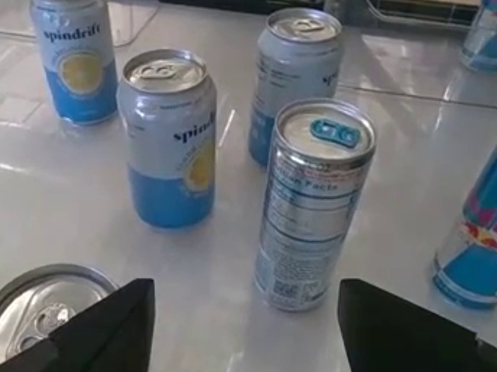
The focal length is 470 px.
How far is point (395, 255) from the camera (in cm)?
35.7
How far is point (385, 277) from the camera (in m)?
0.343
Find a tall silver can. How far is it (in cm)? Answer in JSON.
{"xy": [315, 205], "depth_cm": 24.6}
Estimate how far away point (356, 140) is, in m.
0.237
